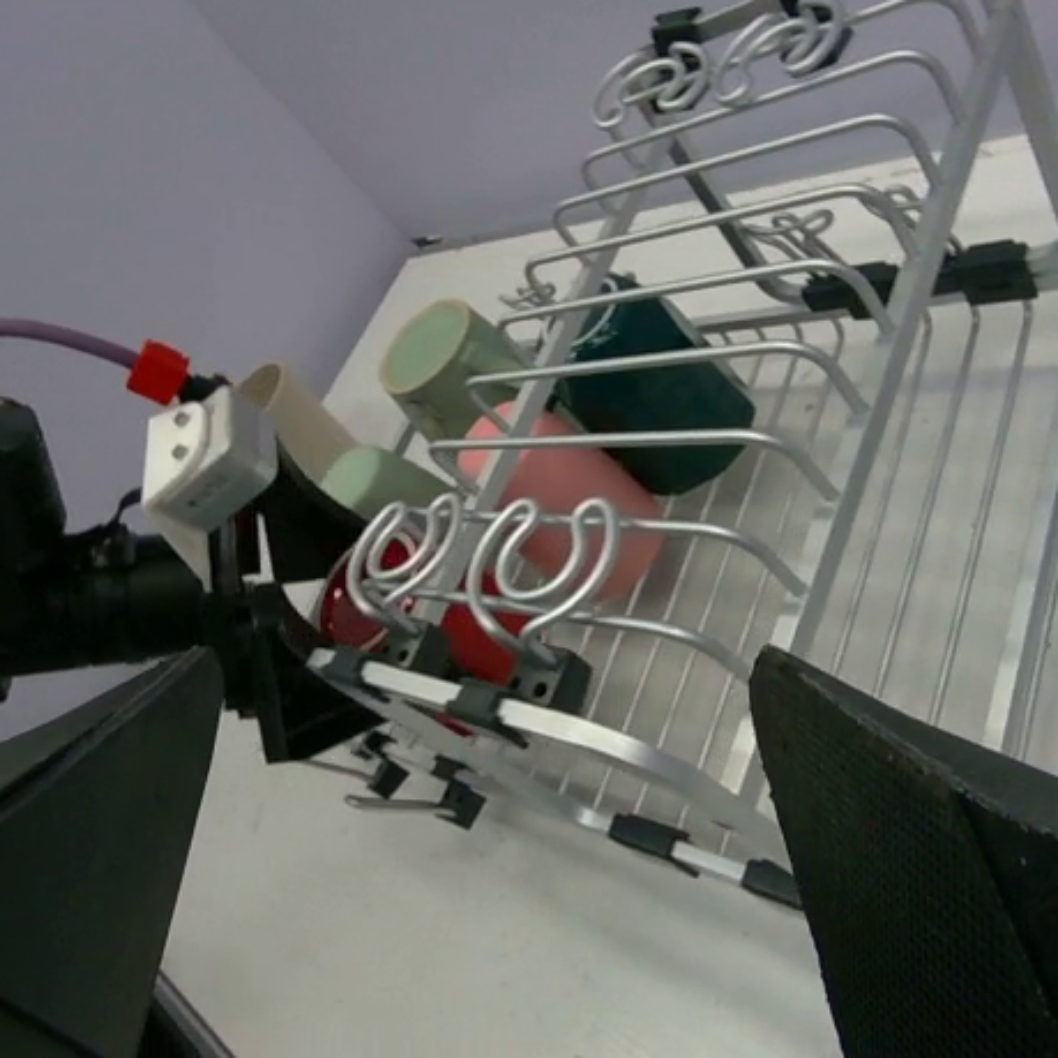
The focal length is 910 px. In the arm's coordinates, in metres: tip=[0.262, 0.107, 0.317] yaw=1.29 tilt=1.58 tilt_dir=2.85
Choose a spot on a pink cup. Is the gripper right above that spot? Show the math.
Pink cup: at (561, 480)
Where the gripper would land: (1000, 995)
Gap right in the picture ≈ -0.094 m
Gap up in the picture ≈ 0.220 m
Picture right, in the arm's axes = (cos(yaw), sin(yaw)) = (cos(1.29), sin(1.29)) = (0.277, 0.961)
Picture up, in the arm's axes = (-sin(yaw), cos(yaw)) = (-0.961, 0.277)
Move = gap right × picture right + gap up × picture up = -0.094 × (0.277, 0.961) + 0.220 × (-0.961, 0.277) = (-0.237, -0.029) m
Goal = tip + move = (0.262, 0.107) + (-0.237, -0.029) = (0.025, 0.078) m
Length of the move = √((-0.237)² + (-0.029)²) = 0.239 m
Lined up (within 0.02 m)? 0.239 ≥ 0.02, so no
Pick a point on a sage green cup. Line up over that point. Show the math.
Sage green cup: at (450, 344)
Where the gripper would land: (1000, 995)
Gap right in the picture ≈ -0.146 m
Gap up in the picture ≈ 0.339 m
Picture right, in the arm's axes = (cos(yaw), sin(yaw)) = (cos(1.29), sin(1.29)) = (0.277, 0.961)
Picture up, in the arm's axes = (-sin(yaw), cos(yaw)) = (-0.961, 0.277)
Move = gap right × picture right + gap up × picture up = -0.146 × (0.277, 0.961) + 0.339 × (-0.961, 0.277) = (-0.366, -0.046) m
Goal = tip + move = (0.262, 0.107) + (-0.366, -0.046) = (-0.104, 0.061) m
Length of the move = √((-0.366)² + (-0.046)²) = 0.369 m
Lined up before the move (within 0.02 m)? 0.369 ≥ 0.02, so no
